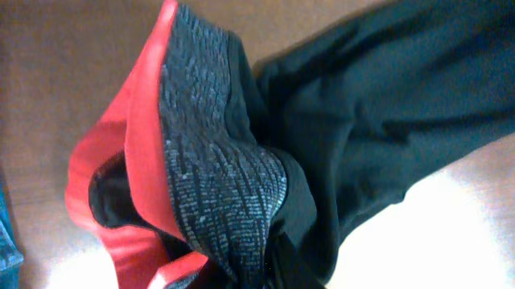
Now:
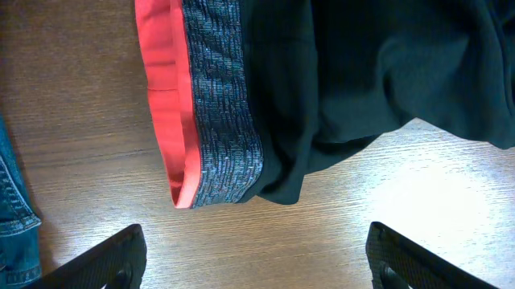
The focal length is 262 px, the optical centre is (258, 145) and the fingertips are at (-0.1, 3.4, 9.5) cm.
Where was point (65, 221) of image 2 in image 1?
[47, 255]
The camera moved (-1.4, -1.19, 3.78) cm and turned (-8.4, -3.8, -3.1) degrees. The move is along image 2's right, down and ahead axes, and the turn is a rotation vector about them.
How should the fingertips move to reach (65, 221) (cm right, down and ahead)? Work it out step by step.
Match in image 1: (47, 255)
Lens distortion: small
With the camera's turn undone = (47, 255) rotated by (8.4, 3.8, 3.1) degrees = (78, 198)
Disparity in y = 198 − 221 = -23 px
Pixels from centre = 198 − 145 = 53 px
Depth = (focal length × move down − pixels from centre × move ahead) / disparity = (262 × (-1.19) − 53 × 3.78) / (-23) = (-311.78 − 200.34) / (-23) = -512.12 / (-23) = 22.3 cm
Right of the camera ≈ -16.6 cm
Down from the camera ≈ 6.6 cm
Offset = (right, down, depth) − fingertips = (-16.6, 6.6, 22.3) − (-0.1, 3.4, 9.5) = (-16.5, 3.2, 12.8) cm
Between the fingers? no
